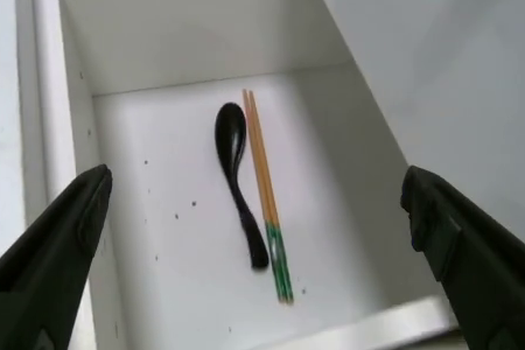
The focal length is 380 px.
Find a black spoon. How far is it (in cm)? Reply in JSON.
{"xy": [230, 130], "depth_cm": 35.7}
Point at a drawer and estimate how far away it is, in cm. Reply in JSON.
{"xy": [153, 46], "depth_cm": 36.4}
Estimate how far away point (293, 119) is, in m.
0.388
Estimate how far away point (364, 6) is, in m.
0.230
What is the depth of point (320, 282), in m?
0.324
